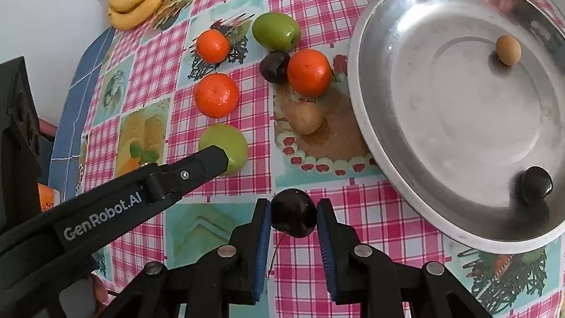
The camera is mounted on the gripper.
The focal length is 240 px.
Query: Scanning this photo from top to bottom, which of the small brown fruit at (308, 118) or the dark cherry at (294, 215) do you reach last?
A) the dark cherry
B) the small brown fruit
Result: A
Query: If the photo were rotated 90 degrees clockwise, which would be further left: the small brown fruit at (308, 118) or the dark plum?
A) the dark plum
B) the small brown fruit
Result: B
Query: In a nearest-first ordering of the dark plum and the dark cherry at (294, 215) by distance from the camera, would placing the dark cherry at (294, 215) first be correct or wrong?
A) correct
B) wrong
Result: A
